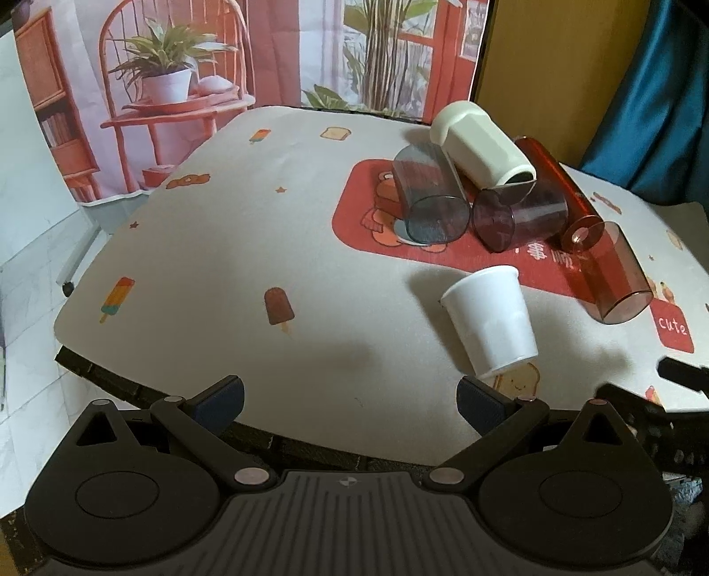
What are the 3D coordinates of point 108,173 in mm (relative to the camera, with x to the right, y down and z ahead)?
(-722, -377, 739)

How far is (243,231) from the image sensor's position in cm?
30.8

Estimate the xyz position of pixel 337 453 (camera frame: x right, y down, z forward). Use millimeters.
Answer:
(-8, 98, 197)

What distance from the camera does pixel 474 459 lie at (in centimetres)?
6.5

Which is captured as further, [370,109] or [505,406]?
[370,109]

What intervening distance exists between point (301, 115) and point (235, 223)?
0.282m

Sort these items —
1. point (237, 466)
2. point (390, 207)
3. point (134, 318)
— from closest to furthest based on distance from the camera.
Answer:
1. point (237, 466)
2. point (134, 318)
3. point (390, 207)

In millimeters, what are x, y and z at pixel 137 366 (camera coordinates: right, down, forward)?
(-169, 53, 219)

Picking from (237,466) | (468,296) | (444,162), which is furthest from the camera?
(444,162)

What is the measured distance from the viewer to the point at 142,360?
22.2cm

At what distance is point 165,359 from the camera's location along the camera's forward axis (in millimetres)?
225

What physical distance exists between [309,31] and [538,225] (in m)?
0.582

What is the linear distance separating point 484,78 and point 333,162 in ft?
1.489

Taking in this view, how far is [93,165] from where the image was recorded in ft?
2.305

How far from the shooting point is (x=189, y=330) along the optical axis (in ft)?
0.791

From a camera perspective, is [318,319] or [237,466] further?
[318,319]

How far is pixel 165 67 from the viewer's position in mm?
523

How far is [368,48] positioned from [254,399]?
0.667 meters

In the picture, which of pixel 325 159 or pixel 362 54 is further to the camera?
pixel 362 54

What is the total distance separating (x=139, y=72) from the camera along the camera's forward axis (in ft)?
1.702

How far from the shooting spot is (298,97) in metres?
0.630

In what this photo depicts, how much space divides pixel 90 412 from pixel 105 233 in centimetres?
127.5

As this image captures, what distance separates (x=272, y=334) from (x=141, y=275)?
0.151 metres
